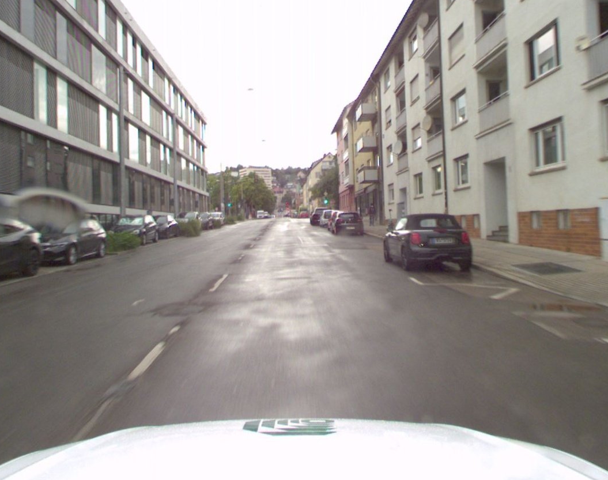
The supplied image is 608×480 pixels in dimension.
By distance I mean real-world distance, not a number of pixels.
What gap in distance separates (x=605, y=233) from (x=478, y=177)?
9.51 meters

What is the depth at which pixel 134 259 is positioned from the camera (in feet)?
61.3

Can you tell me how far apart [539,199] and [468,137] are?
681 centimetres

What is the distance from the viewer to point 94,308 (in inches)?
356

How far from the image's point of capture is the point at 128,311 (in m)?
8.62

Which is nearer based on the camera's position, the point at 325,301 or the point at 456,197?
the point at 325,301

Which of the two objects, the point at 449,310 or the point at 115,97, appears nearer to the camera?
the point at 449,310

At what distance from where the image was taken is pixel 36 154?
26.1 metres

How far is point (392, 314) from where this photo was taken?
322 inches

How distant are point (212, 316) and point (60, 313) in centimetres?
259

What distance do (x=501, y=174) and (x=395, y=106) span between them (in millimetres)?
18054

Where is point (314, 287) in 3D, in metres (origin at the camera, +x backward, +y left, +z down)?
(-10.64, -0.19, 0.87)

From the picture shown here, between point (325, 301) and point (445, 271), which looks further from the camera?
point (445, 271)

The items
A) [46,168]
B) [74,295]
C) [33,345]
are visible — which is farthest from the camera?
[46,168]

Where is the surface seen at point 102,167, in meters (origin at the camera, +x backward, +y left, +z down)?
(-35.67, 13.18, -4.68)

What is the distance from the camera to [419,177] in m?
33.0

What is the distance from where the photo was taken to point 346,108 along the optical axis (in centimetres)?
6139

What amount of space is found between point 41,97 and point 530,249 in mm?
23099

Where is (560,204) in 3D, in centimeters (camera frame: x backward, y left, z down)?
(-1603, -719, -102)

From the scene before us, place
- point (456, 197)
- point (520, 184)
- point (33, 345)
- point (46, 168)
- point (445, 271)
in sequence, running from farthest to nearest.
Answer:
point (46, 168) > point (456, 197) > point (520, 184) > point (445, 271) > point (33, 345)

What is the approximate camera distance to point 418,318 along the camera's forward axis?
7824mm

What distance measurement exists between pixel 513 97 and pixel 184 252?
13044 mm

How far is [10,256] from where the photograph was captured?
13070 mm
